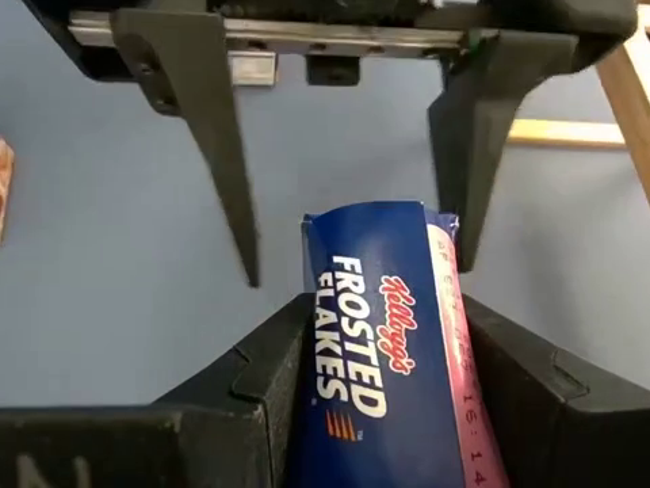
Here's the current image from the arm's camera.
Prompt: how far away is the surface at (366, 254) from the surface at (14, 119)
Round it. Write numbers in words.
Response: thirty-four centimetres

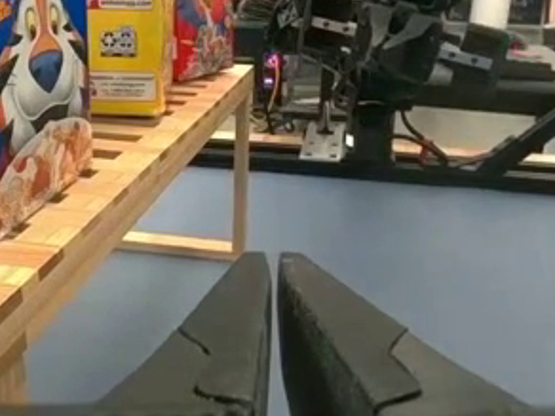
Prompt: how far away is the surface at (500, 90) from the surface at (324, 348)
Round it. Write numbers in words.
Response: one hundred eleven centimetres

